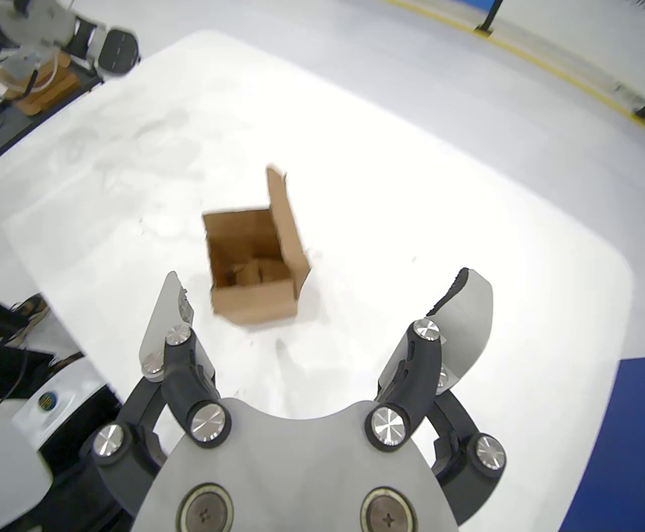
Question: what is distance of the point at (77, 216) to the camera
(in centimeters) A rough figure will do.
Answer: Roughly 35 cm

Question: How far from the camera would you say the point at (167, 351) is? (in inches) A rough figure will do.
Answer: Roughly 3 in

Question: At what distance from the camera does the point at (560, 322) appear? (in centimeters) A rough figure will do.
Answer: Roughly 31 cm

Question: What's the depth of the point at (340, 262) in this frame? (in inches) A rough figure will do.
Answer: Roughly 13 in

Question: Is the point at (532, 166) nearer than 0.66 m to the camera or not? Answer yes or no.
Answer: No

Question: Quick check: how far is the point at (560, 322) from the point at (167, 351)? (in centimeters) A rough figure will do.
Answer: Roughly 44 cm

